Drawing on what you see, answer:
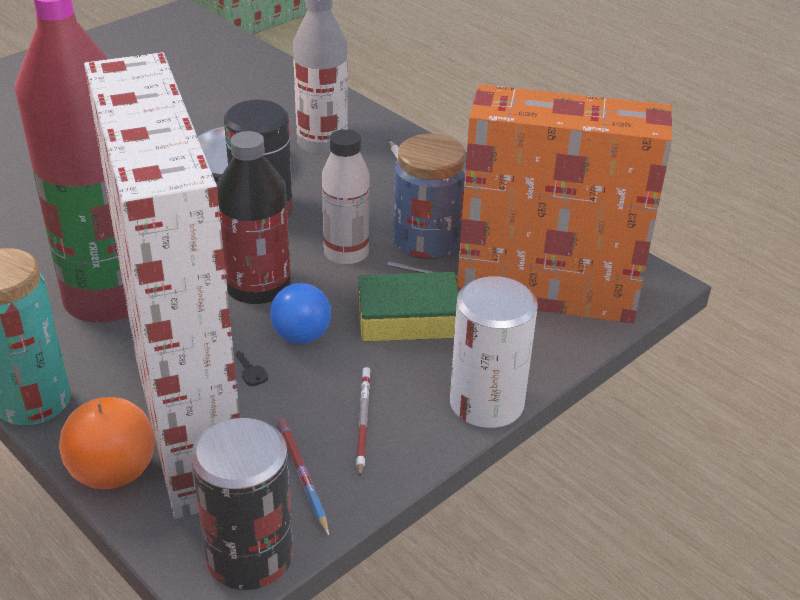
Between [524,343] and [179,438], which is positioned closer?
[179,438]

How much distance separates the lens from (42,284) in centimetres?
87.5

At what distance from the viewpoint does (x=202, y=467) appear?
74.0cm

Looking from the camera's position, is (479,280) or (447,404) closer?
(479,280)

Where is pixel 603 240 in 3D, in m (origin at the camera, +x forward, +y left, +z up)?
(1.003, -0.188, 0.055)

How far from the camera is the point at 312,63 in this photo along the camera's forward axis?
1.213m

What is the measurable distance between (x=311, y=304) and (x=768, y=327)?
59.47 inches

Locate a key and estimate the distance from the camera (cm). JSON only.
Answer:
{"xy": [252, 372], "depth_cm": 98.6}

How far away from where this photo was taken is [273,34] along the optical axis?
3.243 m

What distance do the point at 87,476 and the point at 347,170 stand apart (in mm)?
388

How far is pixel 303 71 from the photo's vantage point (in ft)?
4.016

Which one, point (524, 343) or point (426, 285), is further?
point (426, 285)

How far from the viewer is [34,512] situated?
1825 mm

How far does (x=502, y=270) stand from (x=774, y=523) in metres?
1.044

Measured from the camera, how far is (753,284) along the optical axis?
2354 mm

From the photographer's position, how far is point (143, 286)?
0.712 metres

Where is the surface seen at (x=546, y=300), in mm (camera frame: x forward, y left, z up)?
(1059, -143, 0)

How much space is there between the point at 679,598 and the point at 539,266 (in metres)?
0.906
